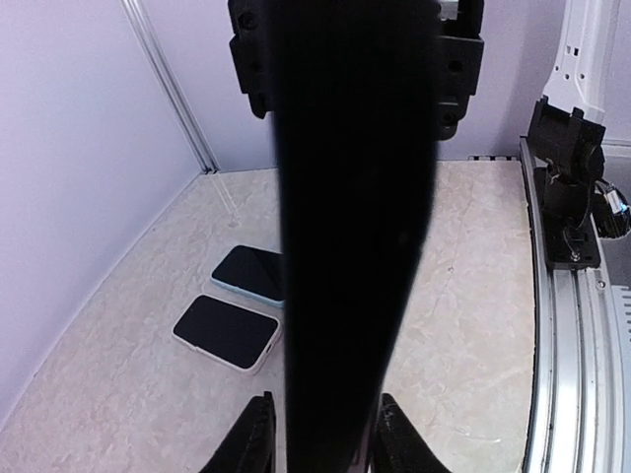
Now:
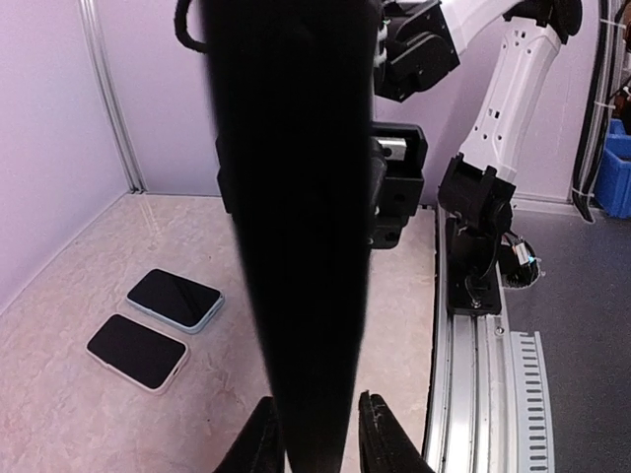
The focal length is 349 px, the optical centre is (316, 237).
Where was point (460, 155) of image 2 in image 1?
[545, 97]
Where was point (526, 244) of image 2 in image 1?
[618, 192]
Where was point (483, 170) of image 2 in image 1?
[570, 113]
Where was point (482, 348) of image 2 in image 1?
[585, 304]
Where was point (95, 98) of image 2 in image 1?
[153, 85]
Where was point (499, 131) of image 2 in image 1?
[581, 69]
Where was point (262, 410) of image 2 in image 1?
on the gripper
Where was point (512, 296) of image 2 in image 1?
[609, 247]
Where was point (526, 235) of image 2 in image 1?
[618, 182]
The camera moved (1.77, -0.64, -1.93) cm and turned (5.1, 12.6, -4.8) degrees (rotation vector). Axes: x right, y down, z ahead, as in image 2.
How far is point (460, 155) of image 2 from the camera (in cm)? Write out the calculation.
Match in image 1: (545, 97)
Lens distortion: too large to triangulate
Depth ~ 37.1 cm
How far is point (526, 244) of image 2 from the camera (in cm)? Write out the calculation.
Match in image 1: (618, 192)
Lens distortion: too large to triangulate
Depth ~ 46.6 cm
